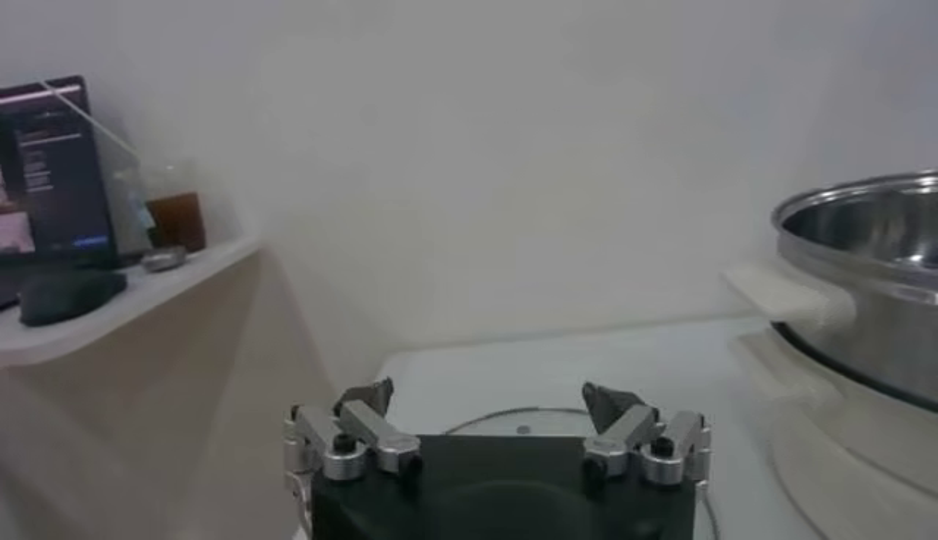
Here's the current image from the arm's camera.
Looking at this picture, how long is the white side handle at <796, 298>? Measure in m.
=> About 0.081 m
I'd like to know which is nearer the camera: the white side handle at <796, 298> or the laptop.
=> The white side handle
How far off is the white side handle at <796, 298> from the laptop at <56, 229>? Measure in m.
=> About 0.890 m
